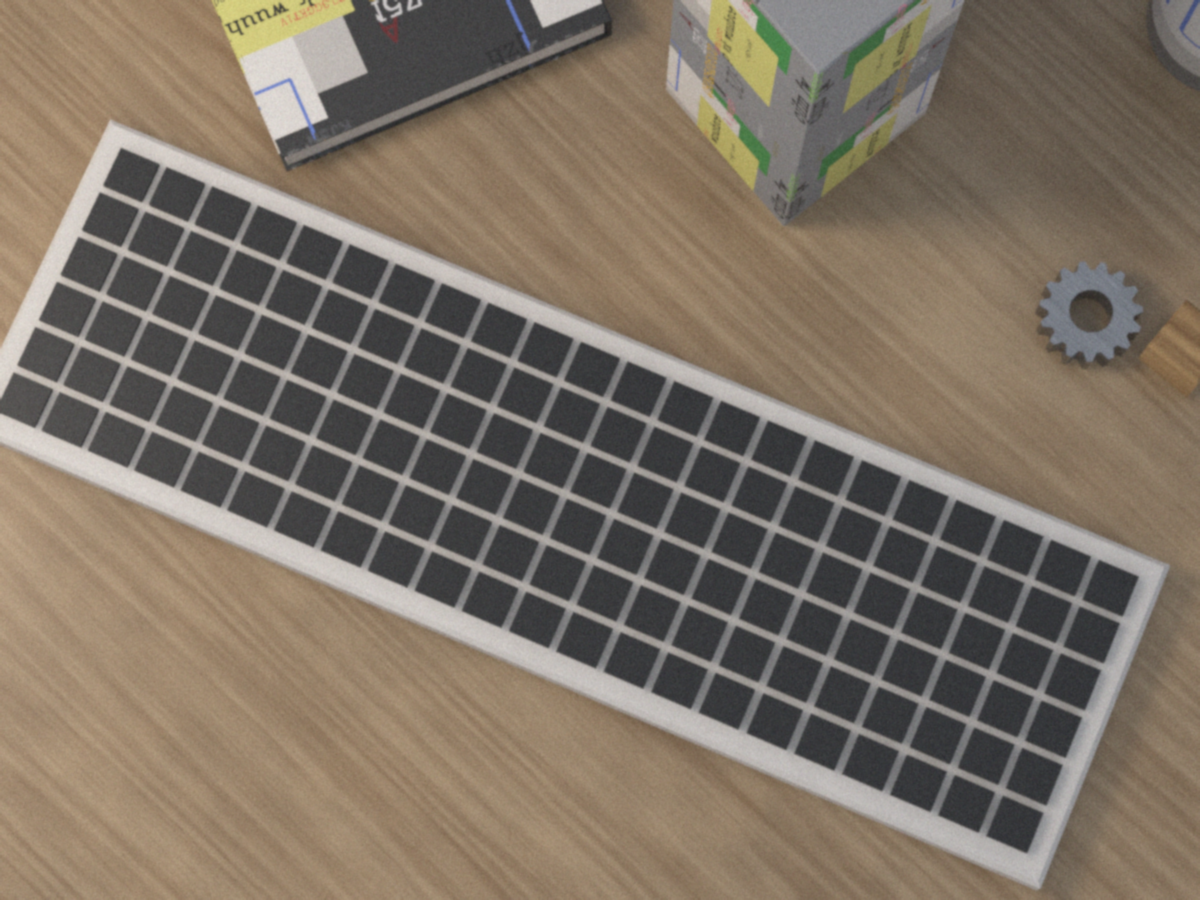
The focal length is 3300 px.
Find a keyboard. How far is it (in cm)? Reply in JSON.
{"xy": [575, 503], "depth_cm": 122.5}
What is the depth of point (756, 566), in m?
1.224
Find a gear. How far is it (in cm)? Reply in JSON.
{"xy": [1096, 291], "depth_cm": 124.7}
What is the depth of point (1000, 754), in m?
1.208
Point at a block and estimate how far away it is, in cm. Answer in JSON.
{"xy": [1177, 350], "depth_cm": 123.1}
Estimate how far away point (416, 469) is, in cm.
122.7
